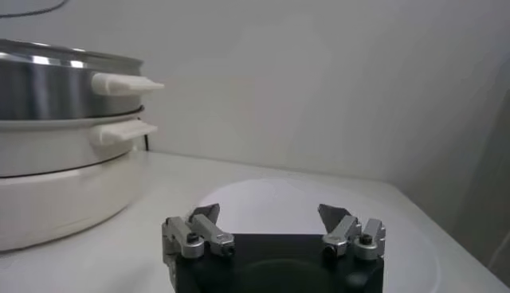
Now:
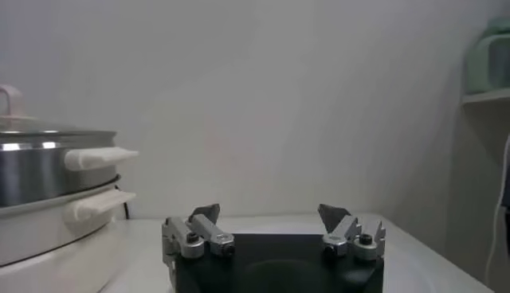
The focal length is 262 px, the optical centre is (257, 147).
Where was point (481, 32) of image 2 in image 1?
out of view
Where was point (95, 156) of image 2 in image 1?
[121, 83]
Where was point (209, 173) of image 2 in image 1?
[230, 118]
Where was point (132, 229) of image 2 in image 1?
[151, 161]
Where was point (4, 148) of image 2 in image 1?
[34, 60]
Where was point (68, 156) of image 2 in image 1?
[95, 78]
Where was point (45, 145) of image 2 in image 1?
[72, 63]
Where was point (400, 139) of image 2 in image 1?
[436, 113]
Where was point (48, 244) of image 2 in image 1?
[74, 162]
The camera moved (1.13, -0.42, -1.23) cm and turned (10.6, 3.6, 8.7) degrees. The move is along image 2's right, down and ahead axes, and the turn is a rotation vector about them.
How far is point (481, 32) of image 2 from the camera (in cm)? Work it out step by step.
Same point in image 1: out of view, so can't triangulate
Depth ≈ 61.9 cm
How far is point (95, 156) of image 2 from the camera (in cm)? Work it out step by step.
Same point in image 1: (121, 83)
Lens distortion: small
Without the rotation = (121, 83) rotated by (-10.6, -3.6, -8.7) degrees = (98, 154)
Disparity in x = 98 - 95 = 3 px, too small to triangulate
Depth ≈ 30.1 cm
